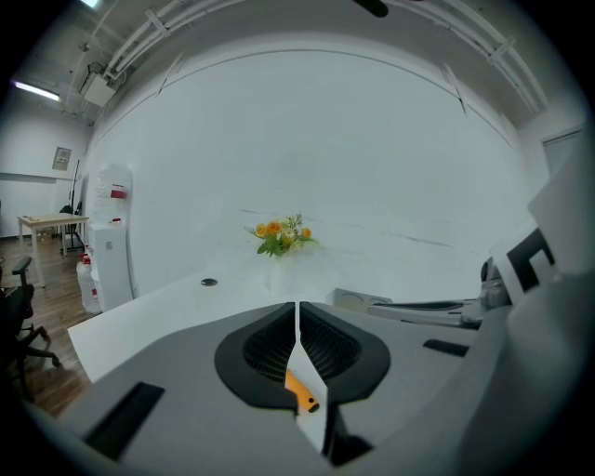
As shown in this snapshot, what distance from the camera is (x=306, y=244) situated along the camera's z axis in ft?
1.775

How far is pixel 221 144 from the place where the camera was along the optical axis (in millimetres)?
546

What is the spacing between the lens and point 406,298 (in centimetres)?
50.6

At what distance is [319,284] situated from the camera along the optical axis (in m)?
0.546

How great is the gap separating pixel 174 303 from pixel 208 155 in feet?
2.103

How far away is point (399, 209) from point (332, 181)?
29.6 centimetres

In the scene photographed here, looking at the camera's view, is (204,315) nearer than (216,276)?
Yes

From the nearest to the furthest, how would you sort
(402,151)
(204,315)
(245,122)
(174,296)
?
(204,315) < (174,296) < (402,151) < (245,122)

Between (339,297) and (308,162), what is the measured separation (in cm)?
52.1

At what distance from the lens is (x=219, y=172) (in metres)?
0.557

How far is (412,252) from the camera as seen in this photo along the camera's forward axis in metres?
0.494

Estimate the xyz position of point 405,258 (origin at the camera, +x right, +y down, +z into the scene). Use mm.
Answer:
(454, 93, 499)

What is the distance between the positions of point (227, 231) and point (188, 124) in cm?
71.7

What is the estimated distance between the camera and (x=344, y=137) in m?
0.489

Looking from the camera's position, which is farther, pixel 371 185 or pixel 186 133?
pixel 186 133

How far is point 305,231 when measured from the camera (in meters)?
0.459

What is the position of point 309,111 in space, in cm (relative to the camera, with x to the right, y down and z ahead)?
(5.2, -55.1, 49.3)

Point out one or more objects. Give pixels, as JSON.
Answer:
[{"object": "screwdriver", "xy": [299, 391]}]
